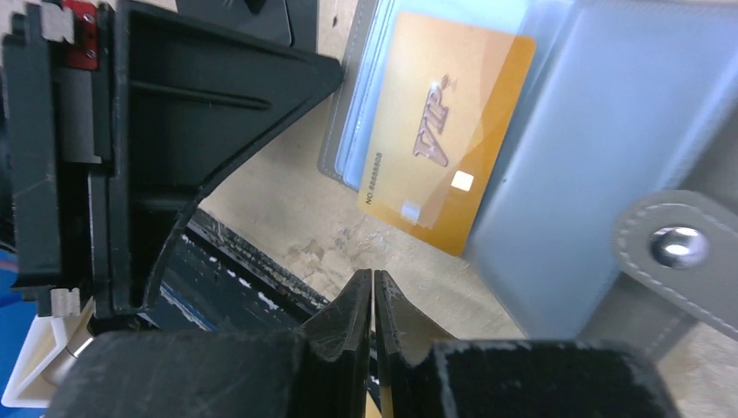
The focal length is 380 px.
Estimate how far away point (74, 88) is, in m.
0.11
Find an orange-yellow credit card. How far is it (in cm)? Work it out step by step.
Position in the image: (457, 63)
Edges: (416, 237), (468, 24)
Size in the image = √((468 − 416)² + (237 − 24)²) = 219 px
Actual size ≈ 8.5 cm
Distance = focal length × actual size ÷ size in the image = 380 × 8.5 ÷ 219 = 14.7 cm
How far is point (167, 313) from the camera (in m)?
0.32
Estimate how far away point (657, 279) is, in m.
0.08
